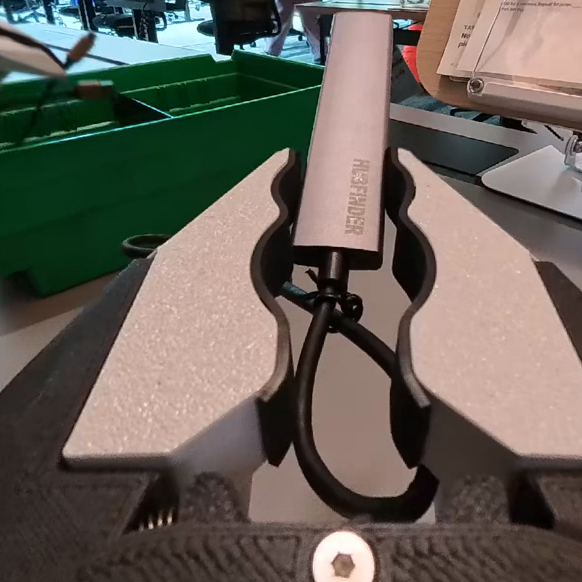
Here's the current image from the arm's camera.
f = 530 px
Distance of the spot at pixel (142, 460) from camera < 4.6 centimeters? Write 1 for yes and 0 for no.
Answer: 0
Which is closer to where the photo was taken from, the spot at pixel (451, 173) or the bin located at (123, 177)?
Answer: The closer one is the bin located at (123, 177).
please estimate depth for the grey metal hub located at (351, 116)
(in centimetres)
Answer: I'd say 14.0 centimeters.
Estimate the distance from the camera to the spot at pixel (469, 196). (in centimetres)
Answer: That's 44.2 centimeters.
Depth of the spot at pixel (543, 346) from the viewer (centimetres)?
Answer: I'd estimate 7.6 centimeters.
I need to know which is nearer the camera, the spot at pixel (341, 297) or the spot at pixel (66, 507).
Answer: It's the spot at pixel (66, 507).
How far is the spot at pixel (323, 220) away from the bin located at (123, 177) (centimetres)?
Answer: ~25.0 centimeters
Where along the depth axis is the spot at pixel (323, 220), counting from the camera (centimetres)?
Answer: The camera is 12.2 centimeters from the spot at pixel (323, 220).
